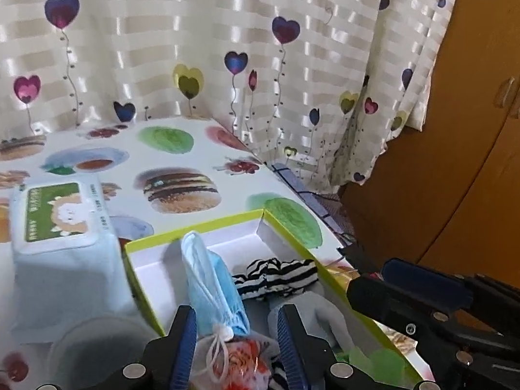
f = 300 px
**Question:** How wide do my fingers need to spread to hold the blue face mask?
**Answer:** 3.1 centimetres

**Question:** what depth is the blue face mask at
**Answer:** 19.2 centimetres

